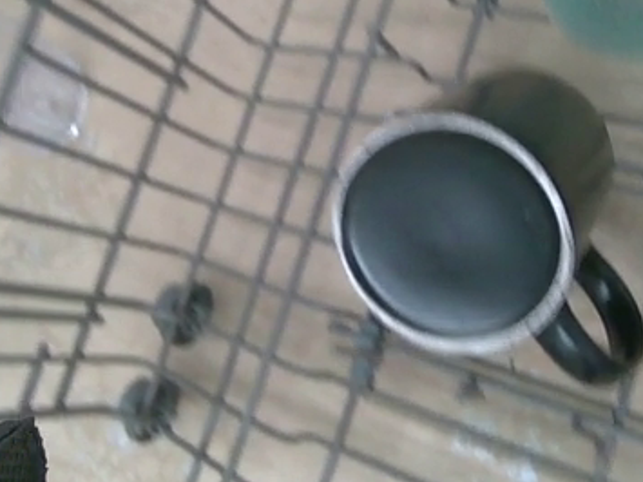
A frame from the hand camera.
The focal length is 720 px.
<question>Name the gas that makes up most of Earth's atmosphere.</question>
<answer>Nitrogen makes up most of Earth's atmosphere.</answer>
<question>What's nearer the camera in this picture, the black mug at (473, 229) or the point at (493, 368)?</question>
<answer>Depth-wise, of the black mug at (473, 229) and the point at (493, 368), the nearer is the black mug at (473, 229).</answer>
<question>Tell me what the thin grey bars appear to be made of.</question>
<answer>Coated metal wire</answer>
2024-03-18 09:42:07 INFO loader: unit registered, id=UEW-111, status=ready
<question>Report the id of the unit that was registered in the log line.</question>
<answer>The registered unit's id is UEW-111.</answer>
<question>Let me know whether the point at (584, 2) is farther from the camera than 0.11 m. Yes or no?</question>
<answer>yes</answer>
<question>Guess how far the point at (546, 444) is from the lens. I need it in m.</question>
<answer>The camera is separated from the point at (546, 444) by 0.31 m.</answer>
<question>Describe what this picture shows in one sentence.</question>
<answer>A black mug sits upside down in a grey wire rack, with part of a teal object at the top right corner.</answer>
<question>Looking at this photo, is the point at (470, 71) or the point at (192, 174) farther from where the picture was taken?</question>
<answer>Of the two, the point at (470, 71) and the point at (192, 174), the farther is the point at (192, 174).</answer>
